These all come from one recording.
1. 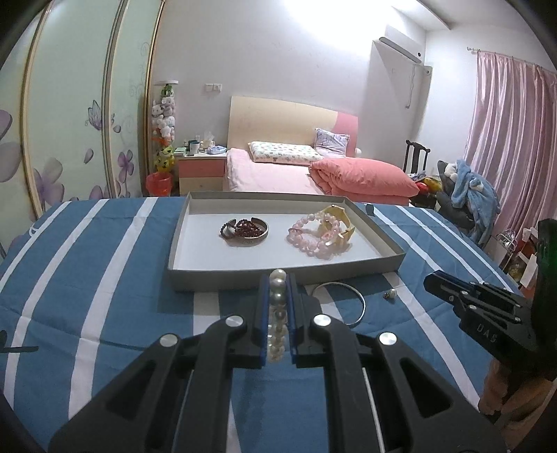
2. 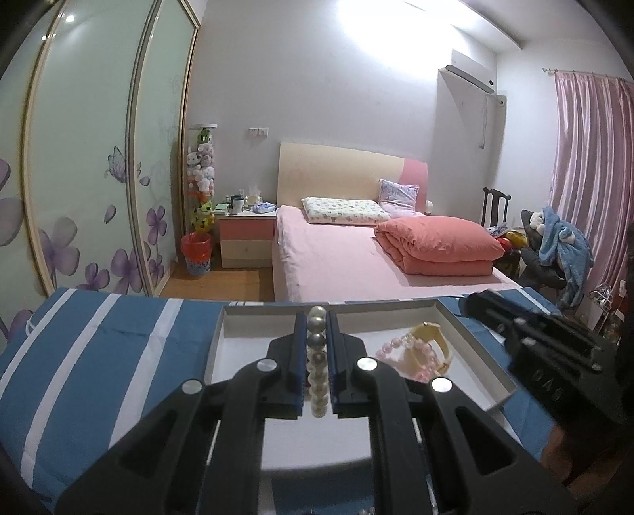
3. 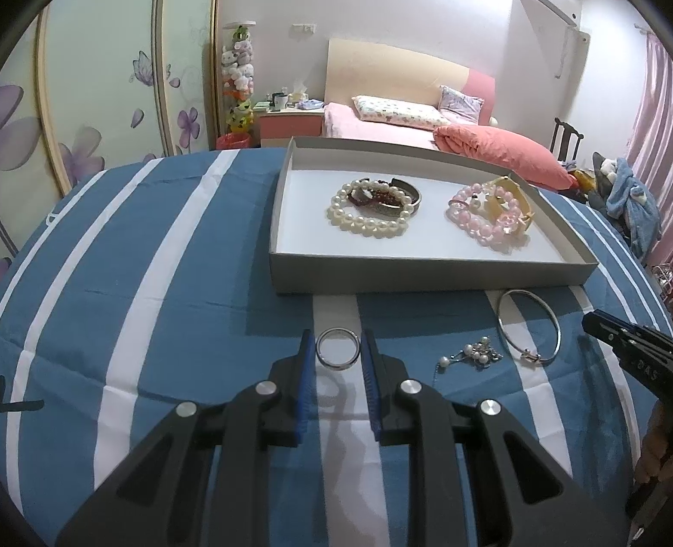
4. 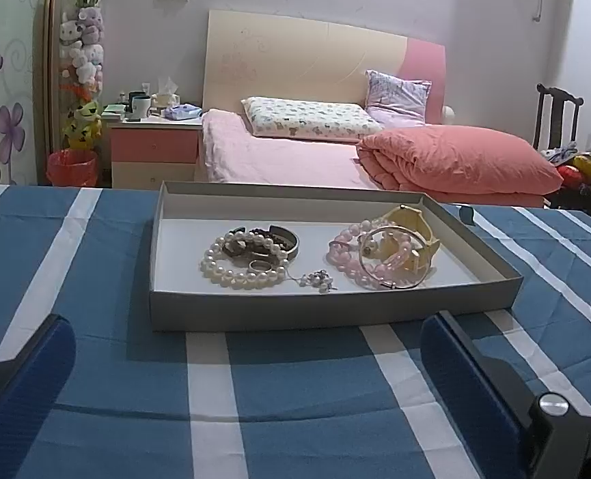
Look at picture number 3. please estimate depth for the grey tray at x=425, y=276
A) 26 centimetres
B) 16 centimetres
B
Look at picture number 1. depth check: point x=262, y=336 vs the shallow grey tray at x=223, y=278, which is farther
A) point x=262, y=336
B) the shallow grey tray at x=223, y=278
B
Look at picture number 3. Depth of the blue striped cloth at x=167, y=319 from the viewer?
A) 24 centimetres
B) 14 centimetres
B
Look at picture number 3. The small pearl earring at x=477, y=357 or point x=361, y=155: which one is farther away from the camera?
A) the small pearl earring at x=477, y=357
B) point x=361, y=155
B
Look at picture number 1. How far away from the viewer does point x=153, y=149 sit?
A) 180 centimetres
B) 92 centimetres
A
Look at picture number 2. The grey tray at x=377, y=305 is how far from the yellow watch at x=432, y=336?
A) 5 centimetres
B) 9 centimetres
B
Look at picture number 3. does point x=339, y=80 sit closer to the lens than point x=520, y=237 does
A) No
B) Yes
A
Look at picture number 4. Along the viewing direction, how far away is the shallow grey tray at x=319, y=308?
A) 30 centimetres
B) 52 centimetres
A
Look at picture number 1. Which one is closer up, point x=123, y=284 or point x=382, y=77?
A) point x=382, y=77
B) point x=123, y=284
B
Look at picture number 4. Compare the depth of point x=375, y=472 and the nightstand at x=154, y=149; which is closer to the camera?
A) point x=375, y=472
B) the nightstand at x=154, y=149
A
